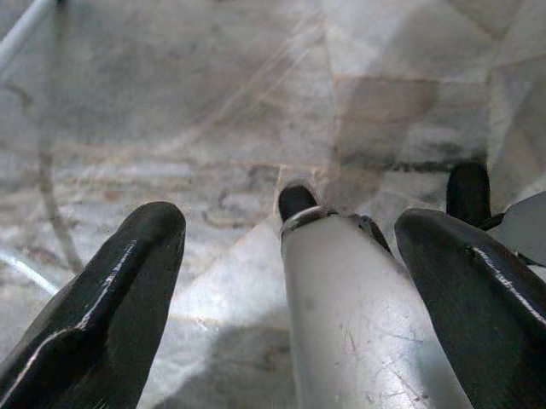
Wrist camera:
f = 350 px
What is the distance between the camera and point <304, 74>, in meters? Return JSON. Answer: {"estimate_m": 0.621}
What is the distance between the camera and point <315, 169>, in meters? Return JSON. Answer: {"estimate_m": 0.633}
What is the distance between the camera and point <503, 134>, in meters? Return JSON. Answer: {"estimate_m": 0.614}
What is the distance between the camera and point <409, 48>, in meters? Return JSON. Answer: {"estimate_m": 0.610}
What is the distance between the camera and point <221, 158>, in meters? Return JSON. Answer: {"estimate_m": 0.639}
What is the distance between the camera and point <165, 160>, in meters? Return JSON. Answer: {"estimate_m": 0.644}
